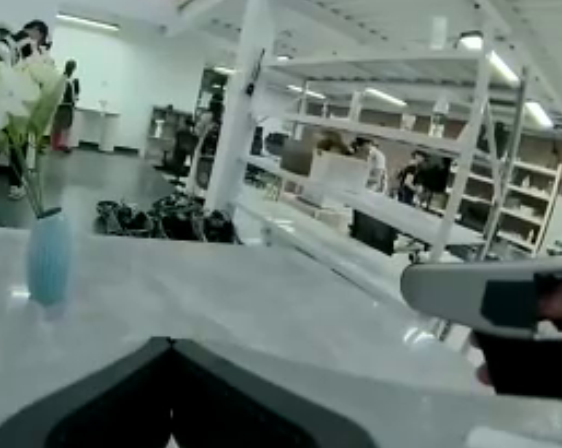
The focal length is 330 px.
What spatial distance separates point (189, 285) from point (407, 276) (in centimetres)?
41.5

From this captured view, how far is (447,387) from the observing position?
46.5 cm

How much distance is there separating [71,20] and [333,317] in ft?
18.292

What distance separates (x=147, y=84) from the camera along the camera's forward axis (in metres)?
4.659

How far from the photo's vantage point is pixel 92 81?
4.247 m

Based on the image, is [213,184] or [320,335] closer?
[320,335]

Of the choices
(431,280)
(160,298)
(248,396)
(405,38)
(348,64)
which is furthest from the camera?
(405,38)

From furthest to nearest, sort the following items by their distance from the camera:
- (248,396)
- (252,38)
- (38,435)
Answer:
(252,38), (248,396), (38,435)

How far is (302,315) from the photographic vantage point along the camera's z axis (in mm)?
550

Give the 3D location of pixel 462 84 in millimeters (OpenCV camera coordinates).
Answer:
(1174, -818, 1963)

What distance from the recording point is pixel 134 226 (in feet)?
7.370

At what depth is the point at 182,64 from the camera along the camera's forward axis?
4.822m

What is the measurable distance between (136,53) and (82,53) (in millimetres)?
888

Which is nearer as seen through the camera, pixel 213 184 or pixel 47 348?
pixel 47 348

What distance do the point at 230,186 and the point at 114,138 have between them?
9.299ft

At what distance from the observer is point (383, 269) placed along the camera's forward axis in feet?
7.128

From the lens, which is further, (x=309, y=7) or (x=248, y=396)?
(x=309, y=7)

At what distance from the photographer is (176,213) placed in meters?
2.608

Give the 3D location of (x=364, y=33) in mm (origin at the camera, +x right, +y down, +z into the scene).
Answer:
(1202, -2409, 4026)

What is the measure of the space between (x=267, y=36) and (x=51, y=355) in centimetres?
317.8

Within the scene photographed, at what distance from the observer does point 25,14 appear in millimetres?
2247

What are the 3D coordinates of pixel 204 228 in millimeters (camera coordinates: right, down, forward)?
(-597, 42, 2593)

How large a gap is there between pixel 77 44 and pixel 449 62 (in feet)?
16.313
